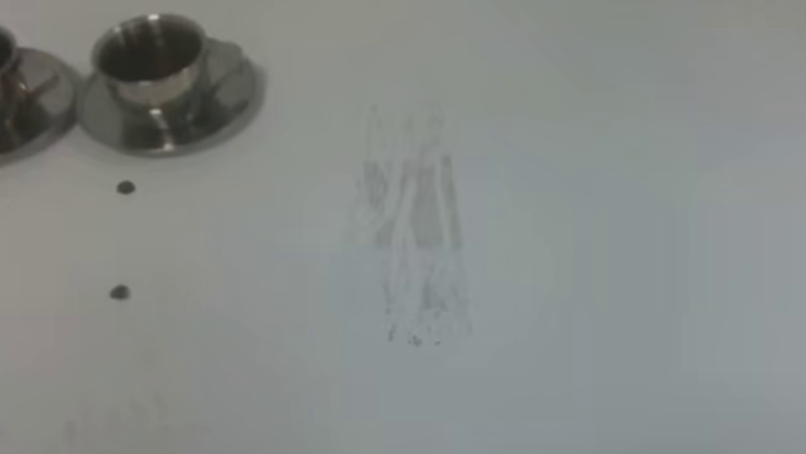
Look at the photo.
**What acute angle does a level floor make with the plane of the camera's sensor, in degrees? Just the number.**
45

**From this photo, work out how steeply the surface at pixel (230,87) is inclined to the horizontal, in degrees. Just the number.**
43

